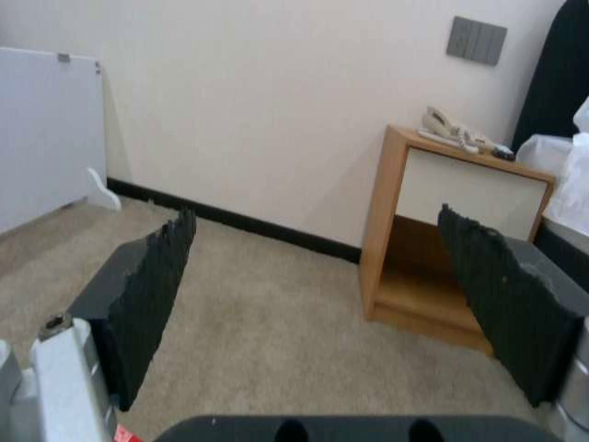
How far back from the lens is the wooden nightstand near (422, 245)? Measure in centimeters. Approx. 112 cm
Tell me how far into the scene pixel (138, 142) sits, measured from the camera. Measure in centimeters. Approx. 124 cm
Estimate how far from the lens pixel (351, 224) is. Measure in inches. Approx. 47 in
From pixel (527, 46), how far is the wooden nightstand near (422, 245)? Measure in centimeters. Approx. 60 cm
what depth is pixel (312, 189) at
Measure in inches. Approx. 47 in
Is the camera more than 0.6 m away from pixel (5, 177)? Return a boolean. True
